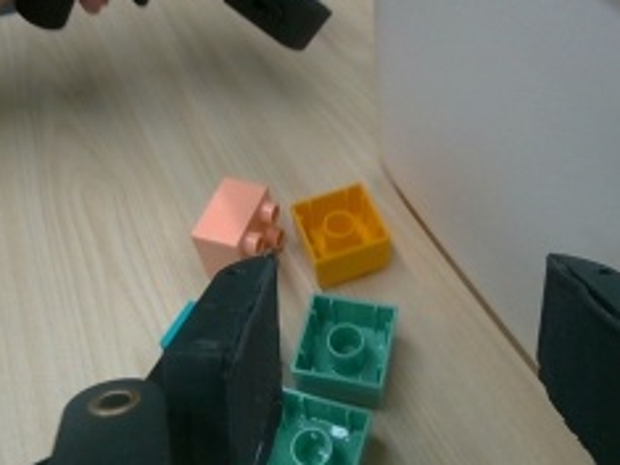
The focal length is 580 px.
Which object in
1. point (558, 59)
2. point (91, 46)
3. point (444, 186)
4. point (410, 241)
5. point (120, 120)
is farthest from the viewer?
point (91, 46)

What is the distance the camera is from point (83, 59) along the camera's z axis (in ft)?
1.146

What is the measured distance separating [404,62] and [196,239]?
0.100 meters

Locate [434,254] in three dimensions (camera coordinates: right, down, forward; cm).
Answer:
(5.4, 1.0, 24.3)

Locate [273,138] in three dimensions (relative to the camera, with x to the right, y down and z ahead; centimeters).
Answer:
(-1.8, -4.7, 29.5)

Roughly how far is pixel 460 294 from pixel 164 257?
0.128 metres

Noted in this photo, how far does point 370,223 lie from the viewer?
0.233 metres

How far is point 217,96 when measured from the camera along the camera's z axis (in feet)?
1.046

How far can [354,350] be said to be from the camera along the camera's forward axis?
0.677 ft

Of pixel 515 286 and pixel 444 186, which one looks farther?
pixel 444 186

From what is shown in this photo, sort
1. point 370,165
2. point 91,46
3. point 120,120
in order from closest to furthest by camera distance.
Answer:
point 370,165 < point 120,120 < point 91,46

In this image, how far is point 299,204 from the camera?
23.6cm

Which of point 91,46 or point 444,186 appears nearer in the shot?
point 444,186

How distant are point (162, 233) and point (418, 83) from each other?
134 millimetres

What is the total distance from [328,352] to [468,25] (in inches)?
4.45

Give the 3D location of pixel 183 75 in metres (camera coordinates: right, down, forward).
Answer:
(-0.070, -0.088, 0.333)

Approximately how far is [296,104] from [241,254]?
0.118 meters

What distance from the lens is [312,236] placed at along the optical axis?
9.44 inches

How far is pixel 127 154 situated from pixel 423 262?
0.158 meters

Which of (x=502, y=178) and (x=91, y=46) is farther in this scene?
(x=91, y=46)

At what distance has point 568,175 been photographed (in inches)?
5.37

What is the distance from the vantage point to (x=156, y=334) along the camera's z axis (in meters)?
0.233

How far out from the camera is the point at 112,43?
0.357 m
